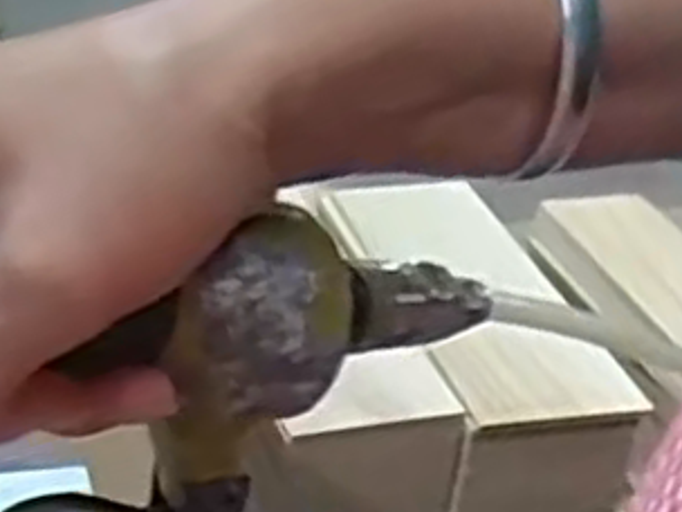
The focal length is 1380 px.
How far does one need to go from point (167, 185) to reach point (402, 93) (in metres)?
0.07

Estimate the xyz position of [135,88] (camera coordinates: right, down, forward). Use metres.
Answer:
(-0.038, -0.031, 0.252)

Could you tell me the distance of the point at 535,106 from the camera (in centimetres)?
31.4

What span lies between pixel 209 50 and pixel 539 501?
587 mm

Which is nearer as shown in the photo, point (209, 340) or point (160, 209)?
point (160, 209)

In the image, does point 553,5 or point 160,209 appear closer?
point 160,209

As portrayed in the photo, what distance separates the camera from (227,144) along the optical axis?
260 millimetres

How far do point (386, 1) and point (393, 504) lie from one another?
1.732 ft

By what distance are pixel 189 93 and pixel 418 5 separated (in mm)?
57

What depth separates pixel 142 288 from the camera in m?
0.25

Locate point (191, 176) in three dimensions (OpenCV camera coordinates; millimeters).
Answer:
(-28, -15, 255)

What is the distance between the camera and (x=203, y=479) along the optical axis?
1.068 ft

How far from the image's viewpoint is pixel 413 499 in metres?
0.78

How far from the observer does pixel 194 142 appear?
255 millimetres

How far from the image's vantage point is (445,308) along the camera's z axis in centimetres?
35.6

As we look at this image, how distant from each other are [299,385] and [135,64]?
88 millimetres

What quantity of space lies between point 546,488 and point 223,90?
58.2 cm

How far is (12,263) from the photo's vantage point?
0.24 m

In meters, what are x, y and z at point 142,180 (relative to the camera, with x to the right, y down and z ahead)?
(-0.036, -0.014, 0.249)

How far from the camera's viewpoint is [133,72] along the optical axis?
25.3 centimetres
